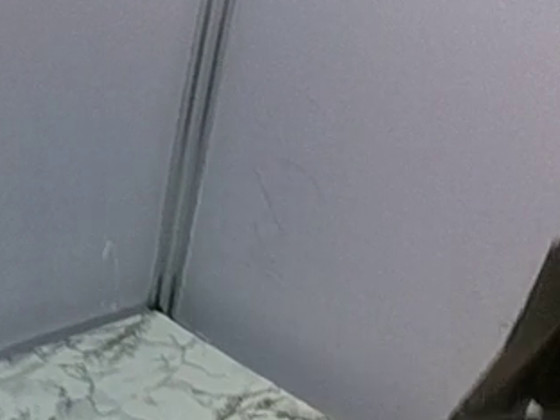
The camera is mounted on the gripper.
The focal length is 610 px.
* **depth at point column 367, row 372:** 69.3 centimetres
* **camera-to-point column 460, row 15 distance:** 58.7 centimetres
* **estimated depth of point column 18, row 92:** 56.8 centimetres
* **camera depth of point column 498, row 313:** 59.7 centimetres
